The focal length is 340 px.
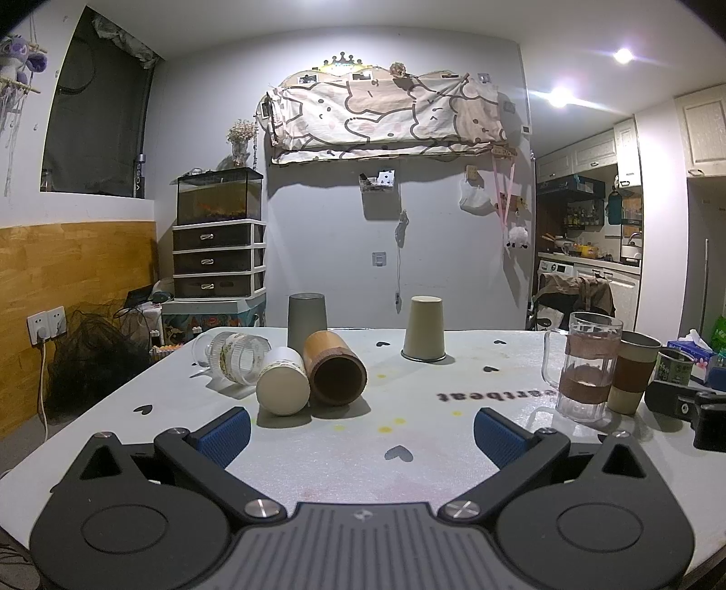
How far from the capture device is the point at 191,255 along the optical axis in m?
1.114

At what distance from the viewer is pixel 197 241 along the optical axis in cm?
109.9

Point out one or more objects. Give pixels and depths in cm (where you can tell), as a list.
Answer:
- grey cup (306,320): 54.9 cm
- glass mug (586,366)
- white table (409,436): 35.9 cm
- beige paper cup (424,330): 58.1 cm

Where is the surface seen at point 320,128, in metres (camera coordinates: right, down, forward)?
(-0.166, -0.796, 1.153)

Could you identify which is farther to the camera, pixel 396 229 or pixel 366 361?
pixel 396 229

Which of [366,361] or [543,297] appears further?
[543,297]

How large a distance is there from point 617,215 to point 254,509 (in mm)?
3315

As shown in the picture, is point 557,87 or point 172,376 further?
point 557,87

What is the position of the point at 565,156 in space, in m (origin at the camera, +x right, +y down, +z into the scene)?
(1.855, -1.607, 2.402)

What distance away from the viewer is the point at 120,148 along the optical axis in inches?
40.97

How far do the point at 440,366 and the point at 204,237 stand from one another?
96.7 centimetres

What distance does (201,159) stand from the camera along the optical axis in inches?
48.07

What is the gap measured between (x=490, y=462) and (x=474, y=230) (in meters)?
1.159

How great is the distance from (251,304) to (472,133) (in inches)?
42.78

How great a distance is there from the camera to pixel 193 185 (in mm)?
1091

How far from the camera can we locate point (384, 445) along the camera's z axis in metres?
0.341

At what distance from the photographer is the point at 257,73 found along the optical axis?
3.648 feet

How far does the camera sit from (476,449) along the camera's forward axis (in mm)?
329
